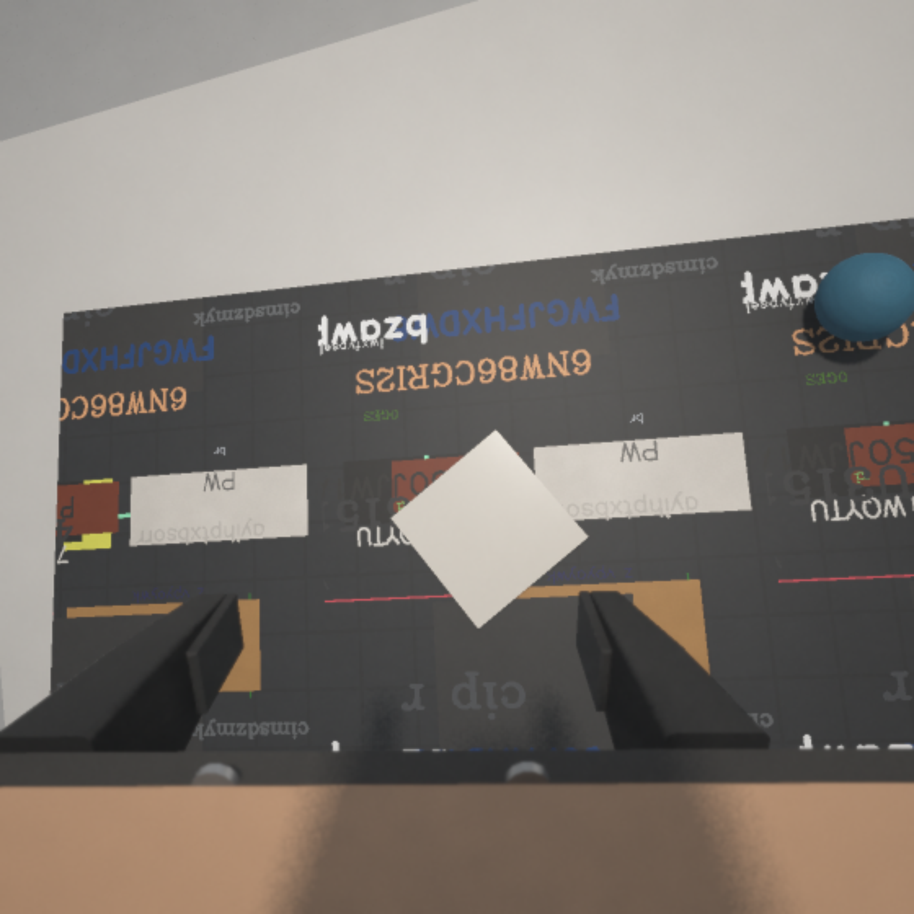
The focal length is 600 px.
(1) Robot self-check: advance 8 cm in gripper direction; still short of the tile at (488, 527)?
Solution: Yes
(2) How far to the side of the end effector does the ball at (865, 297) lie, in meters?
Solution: 0.186 m right
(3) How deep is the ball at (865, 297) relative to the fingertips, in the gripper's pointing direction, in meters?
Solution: 0.171 m
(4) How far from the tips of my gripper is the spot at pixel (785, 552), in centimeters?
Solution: 24.0 cm
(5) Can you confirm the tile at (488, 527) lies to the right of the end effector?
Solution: Yes
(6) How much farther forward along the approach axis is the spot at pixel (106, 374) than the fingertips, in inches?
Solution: 9.6 in
